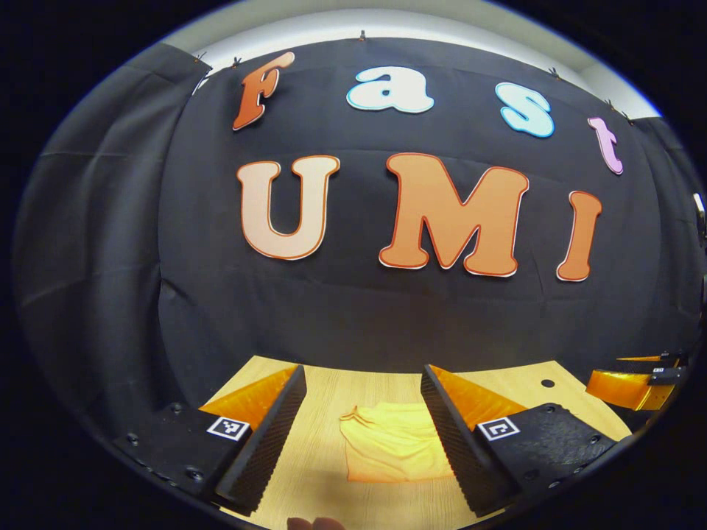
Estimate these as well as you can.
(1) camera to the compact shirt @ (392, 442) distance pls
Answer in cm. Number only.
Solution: 34.2
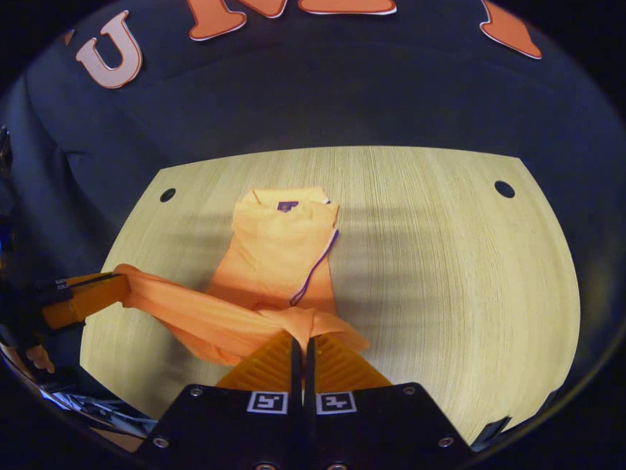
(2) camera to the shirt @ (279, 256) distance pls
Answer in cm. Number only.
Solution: 38.8
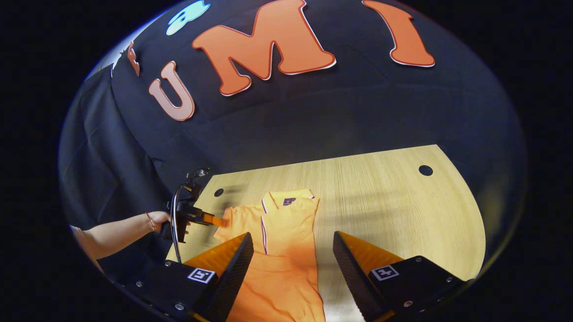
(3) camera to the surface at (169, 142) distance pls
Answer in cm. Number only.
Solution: 62.5
